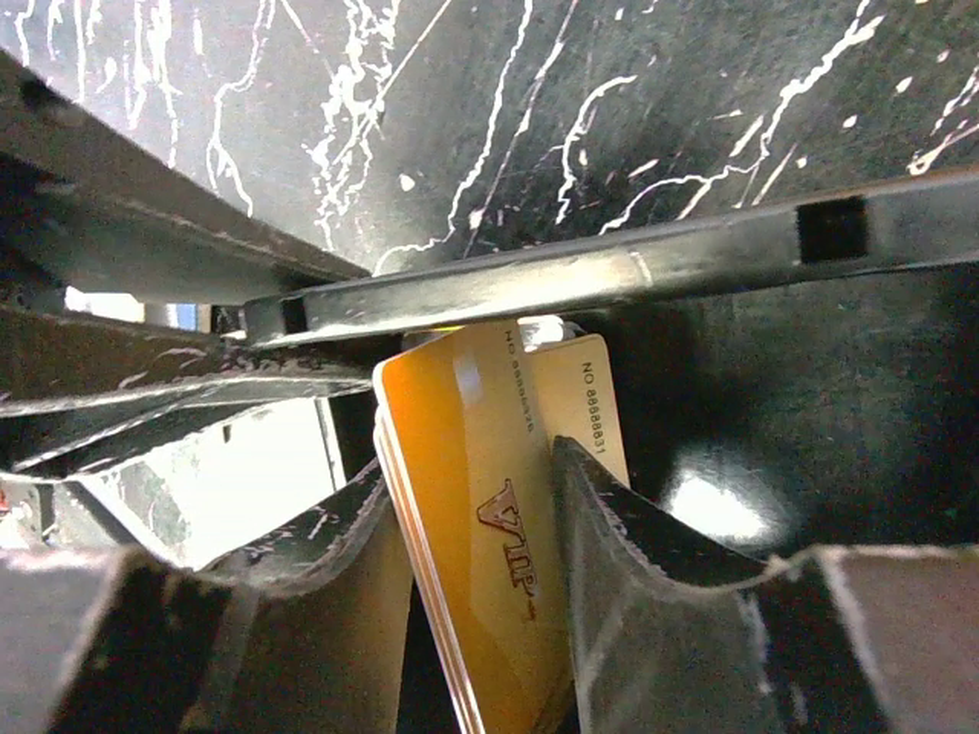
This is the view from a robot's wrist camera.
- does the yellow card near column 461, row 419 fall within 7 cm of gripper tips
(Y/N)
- Y
